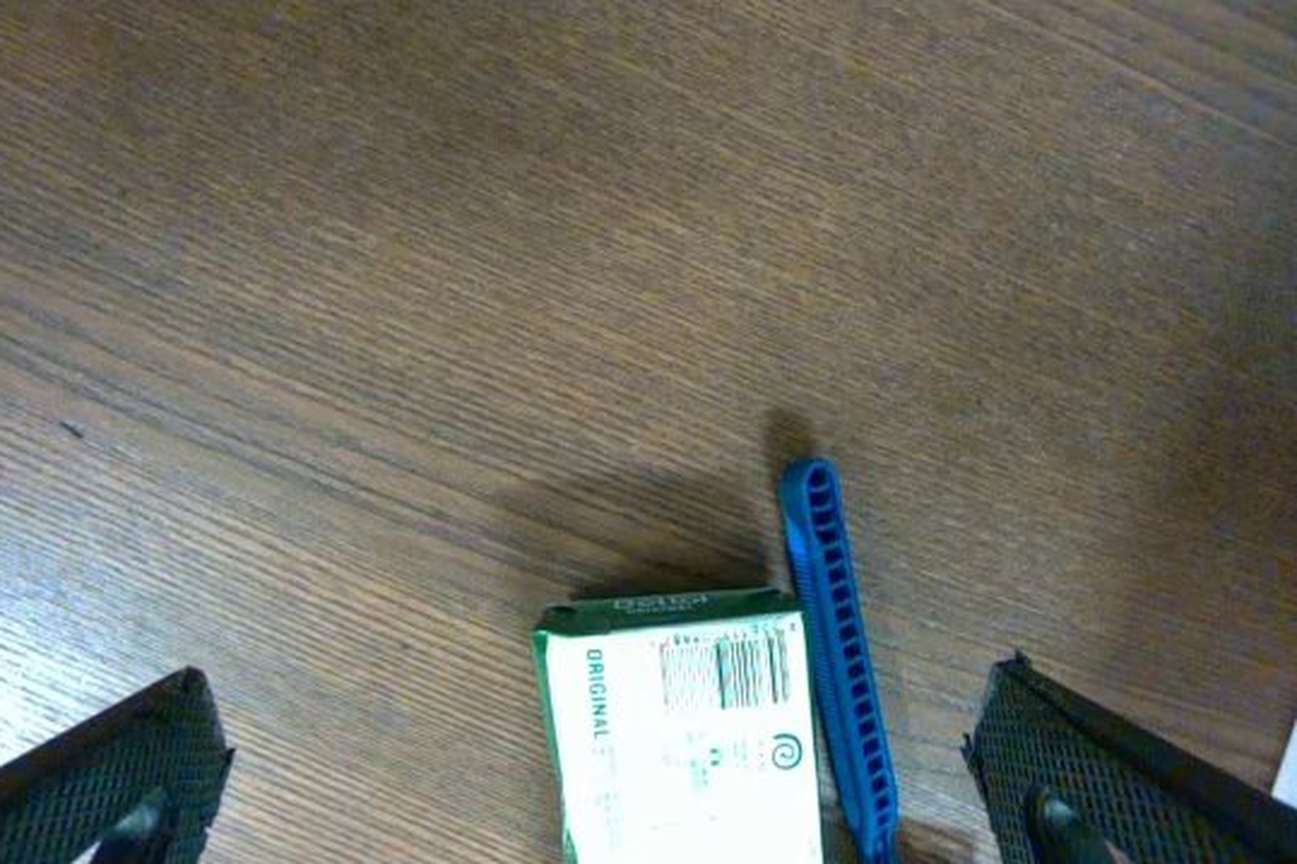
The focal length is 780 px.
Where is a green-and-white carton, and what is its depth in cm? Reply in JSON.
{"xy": [677, 699], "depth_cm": 15.4}
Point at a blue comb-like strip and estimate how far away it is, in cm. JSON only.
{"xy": [809, 482], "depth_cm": 17.5}
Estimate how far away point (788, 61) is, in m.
0.180
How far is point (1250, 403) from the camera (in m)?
0.182
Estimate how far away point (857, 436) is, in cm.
18.2
